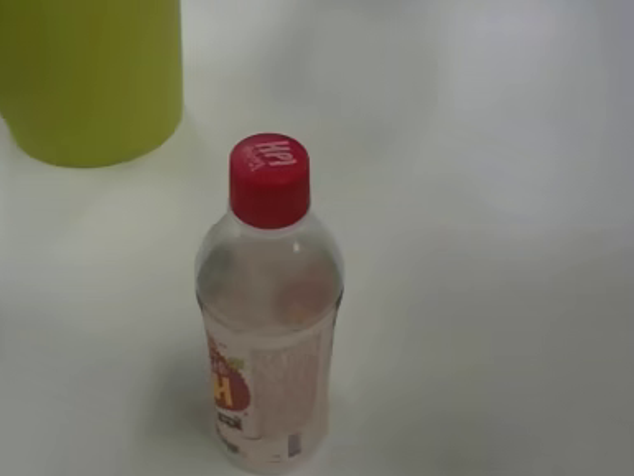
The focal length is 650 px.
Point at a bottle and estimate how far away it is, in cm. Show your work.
Position in the image: (267, 315)
Edges: (198, 304), (340, 304)
Apparent size = 340 - 198 = 142 px
Real size ~ 6.3 cm
Depth = focal length * real size / apparent size = 650 * 6.3 / 142 = 28.8 cm
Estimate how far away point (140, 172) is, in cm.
55.2
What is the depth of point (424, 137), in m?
0.59
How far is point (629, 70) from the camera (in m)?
0.67
